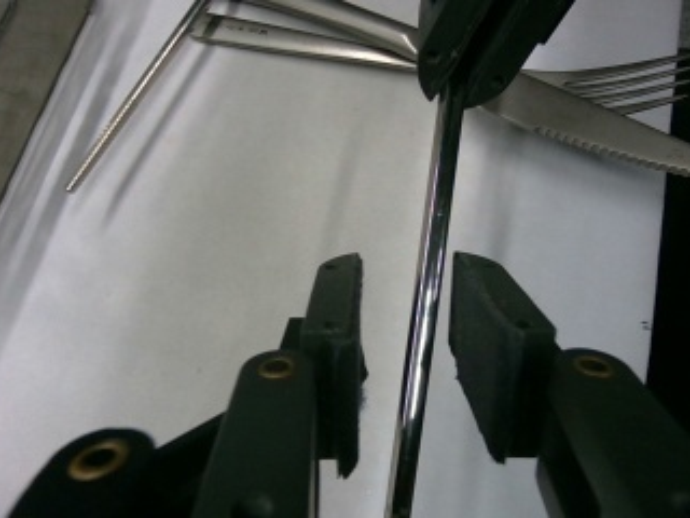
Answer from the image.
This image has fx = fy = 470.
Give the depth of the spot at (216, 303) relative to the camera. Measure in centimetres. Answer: Approximately 17.0 cm.
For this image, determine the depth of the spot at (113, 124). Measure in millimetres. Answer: Close to 192 mm.
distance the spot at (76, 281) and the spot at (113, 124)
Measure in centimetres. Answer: They're about 6.4 cm apart.
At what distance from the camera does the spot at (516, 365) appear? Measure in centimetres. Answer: It's roughly 7.0 cm from the lens.
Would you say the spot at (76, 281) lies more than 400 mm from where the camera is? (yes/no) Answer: no
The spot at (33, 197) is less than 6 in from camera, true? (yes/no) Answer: no
